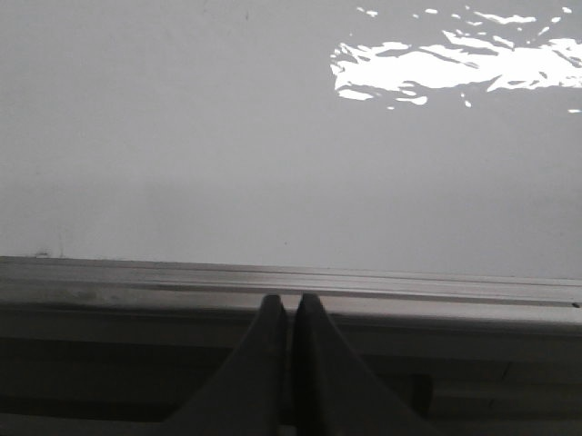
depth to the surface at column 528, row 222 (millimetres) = 183
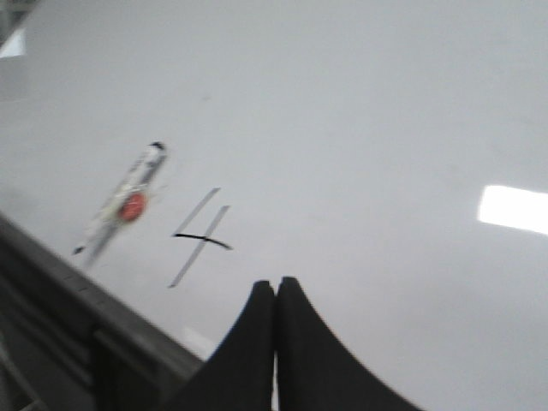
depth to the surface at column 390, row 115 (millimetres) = 341
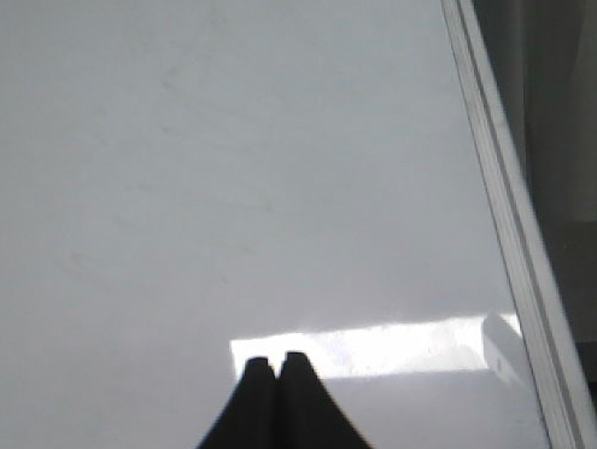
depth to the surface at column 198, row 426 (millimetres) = 261
